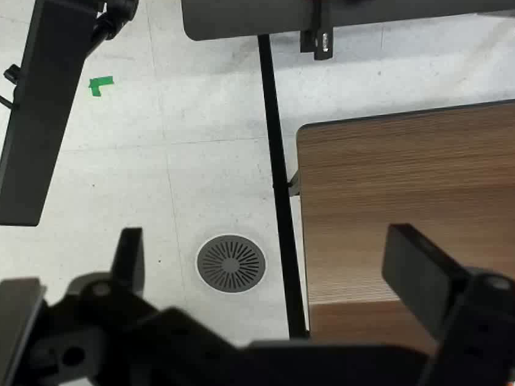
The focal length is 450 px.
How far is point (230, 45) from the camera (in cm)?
129.6
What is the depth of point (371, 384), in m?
0.086
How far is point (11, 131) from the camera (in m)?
0.296
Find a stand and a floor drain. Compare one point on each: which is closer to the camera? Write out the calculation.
Stand: pixel (44, 102), depth ≈ 28.9 cm
Floor drain: pixel (230, 263), depth ≈ 163.2 cm
Compare the depths: 28.9 < 163.2
Closer: stand
